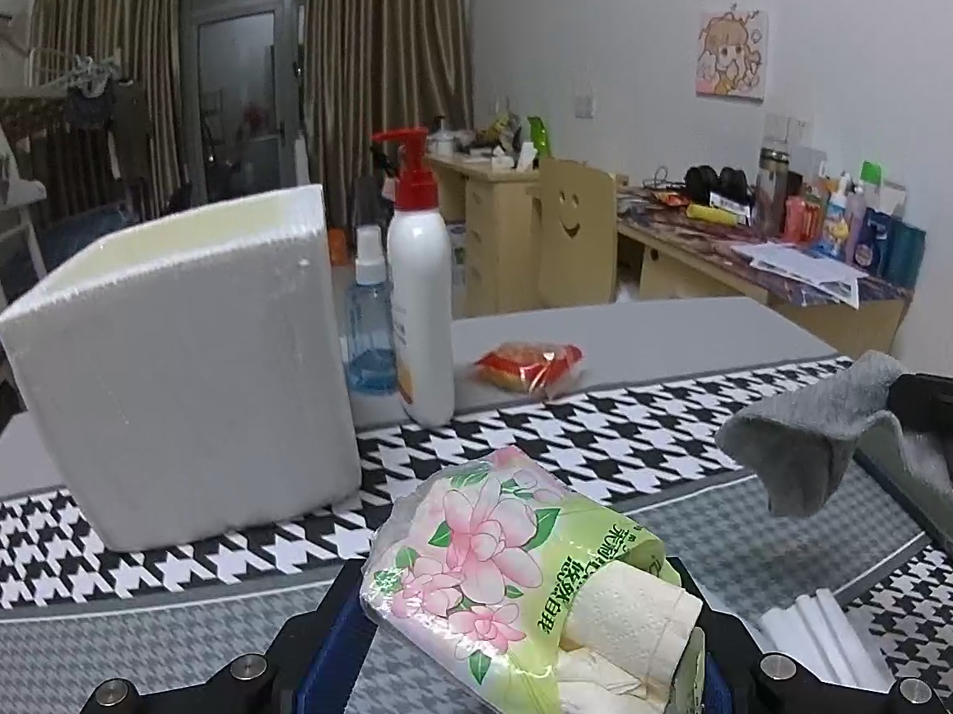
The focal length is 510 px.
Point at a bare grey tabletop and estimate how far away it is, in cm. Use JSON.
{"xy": [672, 329], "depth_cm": 51.1}
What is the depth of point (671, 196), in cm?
120.4
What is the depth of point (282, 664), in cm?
7.7
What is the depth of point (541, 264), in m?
1.395
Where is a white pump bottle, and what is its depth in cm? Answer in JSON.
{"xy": [421, 297], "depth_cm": 30.0}
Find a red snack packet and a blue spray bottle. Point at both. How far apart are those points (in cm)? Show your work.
Red snack packet: at (529, 363), depth ~ 38.8 cm
Blue spray bottle: at (370, 321), depth ~ 36.5 cm
Difference in the image plane ~ 12.3 cm
Depth difference = 38.8 - 36.5 = 2.3 cm
Straight-line distance = sqrt(difference in the image plane**2 + depth difference**2) = sqrt(12.3**2 + 2.3**2) = 12.5 cm
